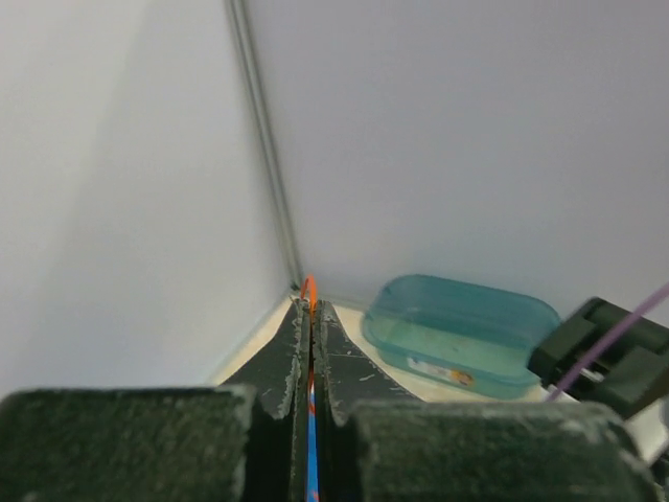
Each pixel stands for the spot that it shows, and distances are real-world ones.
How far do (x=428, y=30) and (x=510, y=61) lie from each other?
14.7cm

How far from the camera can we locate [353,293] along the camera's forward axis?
1.20 meters

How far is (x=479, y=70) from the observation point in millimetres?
772

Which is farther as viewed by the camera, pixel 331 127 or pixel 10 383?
pixel 331 127

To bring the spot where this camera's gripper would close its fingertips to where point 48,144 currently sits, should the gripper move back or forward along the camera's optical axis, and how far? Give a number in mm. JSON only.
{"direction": "forward", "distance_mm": 476}

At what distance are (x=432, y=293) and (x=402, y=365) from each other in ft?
3.23

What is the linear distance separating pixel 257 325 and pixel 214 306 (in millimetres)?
166

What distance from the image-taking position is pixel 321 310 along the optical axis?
0.13 meters

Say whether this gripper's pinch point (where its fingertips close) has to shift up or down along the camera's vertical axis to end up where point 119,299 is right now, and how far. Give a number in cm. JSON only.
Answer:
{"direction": "down", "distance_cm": 6.6}

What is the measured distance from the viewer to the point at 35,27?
58.5cm

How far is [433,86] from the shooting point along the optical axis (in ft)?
2.70

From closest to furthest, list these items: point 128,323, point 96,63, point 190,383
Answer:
point 190,383, point 96,63, point 128,323

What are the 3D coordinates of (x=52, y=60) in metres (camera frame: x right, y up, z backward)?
(-0.397, 0.269, -0.611)

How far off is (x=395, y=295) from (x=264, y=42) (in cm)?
62.0

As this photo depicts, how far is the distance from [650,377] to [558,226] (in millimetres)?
496

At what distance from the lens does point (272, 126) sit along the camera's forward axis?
3.390 feet

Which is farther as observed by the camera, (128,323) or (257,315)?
(257,315)

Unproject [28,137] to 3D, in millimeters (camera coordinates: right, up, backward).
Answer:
(-423, 157, -598)

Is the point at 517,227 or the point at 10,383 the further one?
the point at 517,227

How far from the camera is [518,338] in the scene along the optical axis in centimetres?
95.8

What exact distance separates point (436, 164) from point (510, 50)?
23.8 centimetres

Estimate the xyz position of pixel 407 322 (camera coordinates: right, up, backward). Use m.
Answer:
(0.165, -0.164, -1.046)

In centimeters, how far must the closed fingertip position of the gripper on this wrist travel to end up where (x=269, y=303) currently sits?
105.9

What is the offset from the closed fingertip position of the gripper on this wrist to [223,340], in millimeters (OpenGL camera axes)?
(-18, -1, 46)

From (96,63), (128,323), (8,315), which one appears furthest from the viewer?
(128,323)

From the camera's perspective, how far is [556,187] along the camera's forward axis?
2.679 feet

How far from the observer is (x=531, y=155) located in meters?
0.81
